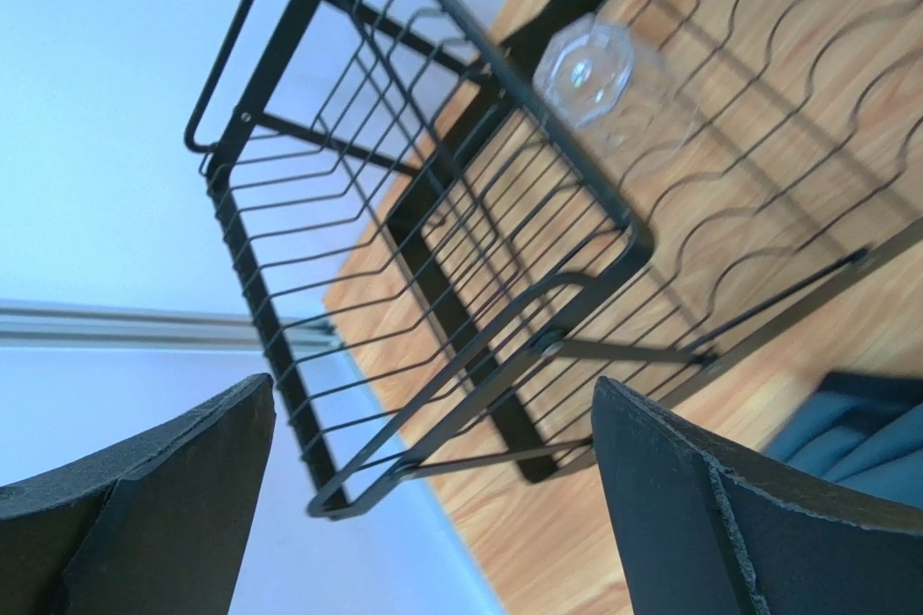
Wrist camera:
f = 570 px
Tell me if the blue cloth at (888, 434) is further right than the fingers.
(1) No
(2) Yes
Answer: 2
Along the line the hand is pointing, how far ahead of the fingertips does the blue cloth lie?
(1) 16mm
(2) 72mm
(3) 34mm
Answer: 2
